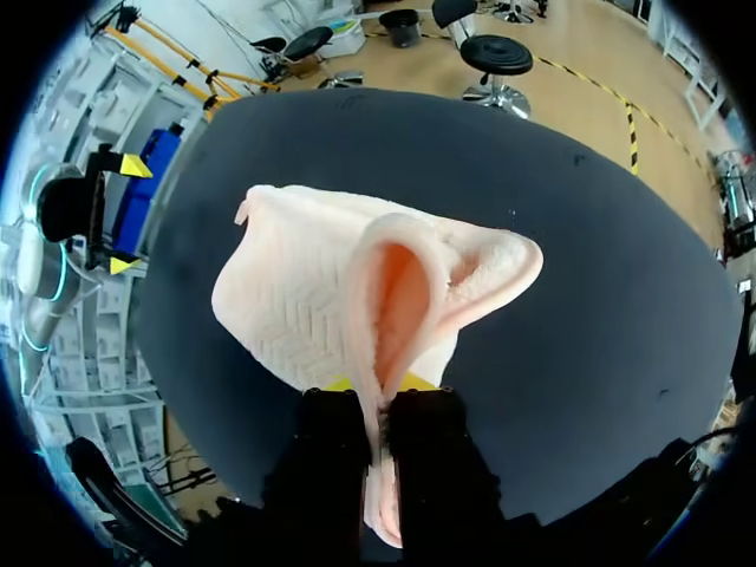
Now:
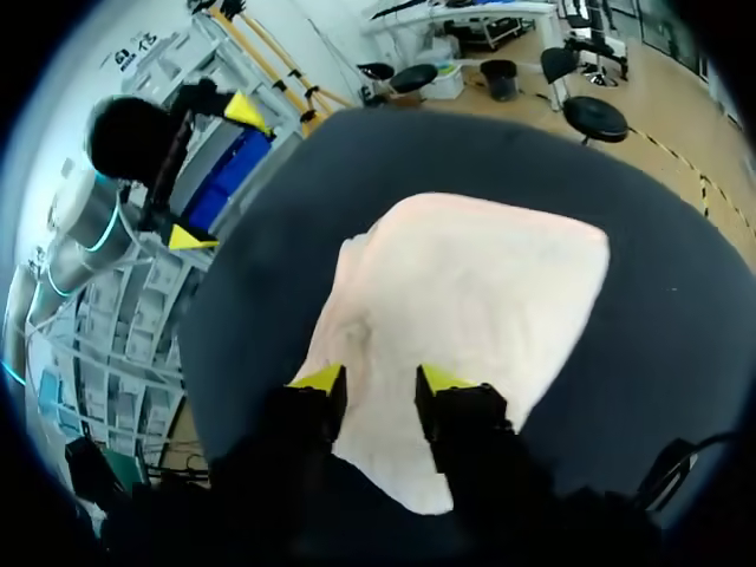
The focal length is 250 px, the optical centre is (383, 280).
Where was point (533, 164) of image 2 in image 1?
[368, 125]
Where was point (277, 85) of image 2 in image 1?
[176, 81]
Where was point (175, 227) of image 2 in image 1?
[112, 259]
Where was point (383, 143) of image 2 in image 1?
[256, 131]
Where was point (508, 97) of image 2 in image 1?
[410, 43]
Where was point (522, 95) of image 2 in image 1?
[426, 38]
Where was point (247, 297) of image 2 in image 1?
[180, 289]
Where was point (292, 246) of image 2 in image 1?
[201, 237]
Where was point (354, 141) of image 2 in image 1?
[237, 133]
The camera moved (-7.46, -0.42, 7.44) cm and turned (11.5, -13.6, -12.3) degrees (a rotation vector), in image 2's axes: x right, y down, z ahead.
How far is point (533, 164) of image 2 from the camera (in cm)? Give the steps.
Match in image 1: (368, 125)
Lens distortion: too large to triangulate
Depth by eye: about 20.1 cm
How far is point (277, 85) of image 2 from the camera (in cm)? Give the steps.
Match in image 1: (176, 81)
Lens distortion: too large to triangulate
Depth by eye: about 112.0 cm
